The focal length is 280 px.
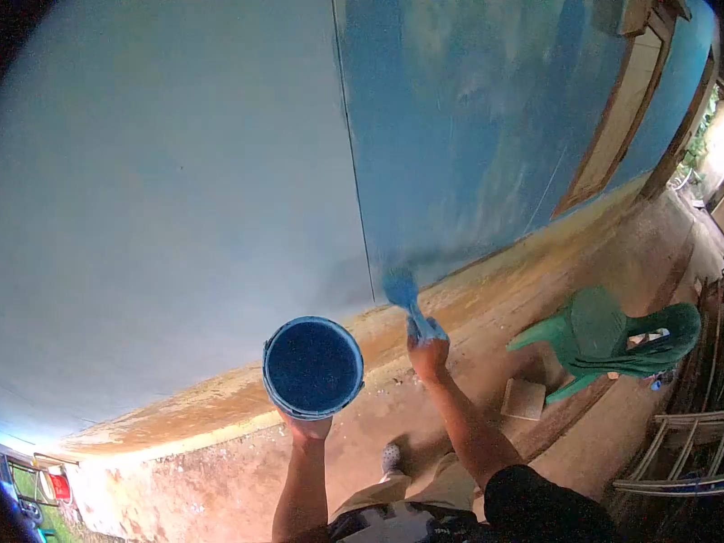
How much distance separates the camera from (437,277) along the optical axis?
75.1cm

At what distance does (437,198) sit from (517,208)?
0.306 m

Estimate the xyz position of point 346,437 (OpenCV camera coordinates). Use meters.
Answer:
(-0.091, 0.833, 1.220)

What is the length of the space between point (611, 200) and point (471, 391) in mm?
1336

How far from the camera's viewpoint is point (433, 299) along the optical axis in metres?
0.880

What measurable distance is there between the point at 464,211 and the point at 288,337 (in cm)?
42.8

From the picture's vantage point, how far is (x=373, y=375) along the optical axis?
1345mm

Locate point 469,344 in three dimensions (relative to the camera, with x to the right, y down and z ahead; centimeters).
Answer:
(59.4, 40.5, 143.4)

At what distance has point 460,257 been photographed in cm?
72.0

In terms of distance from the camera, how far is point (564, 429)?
1114 mm

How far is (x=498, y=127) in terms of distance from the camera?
0.384 meters

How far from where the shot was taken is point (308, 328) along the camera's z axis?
421 mm

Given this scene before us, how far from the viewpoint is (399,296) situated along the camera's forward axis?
1.874 ft

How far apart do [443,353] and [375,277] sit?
0.216 m

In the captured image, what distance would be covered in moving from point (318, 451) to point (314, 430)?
0.148 ft

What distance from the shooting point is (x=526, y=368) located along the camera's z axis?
50.91 inches

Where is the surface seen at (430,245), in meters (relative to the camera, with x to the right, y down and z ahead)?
(0.152, -0.059, 0.605)
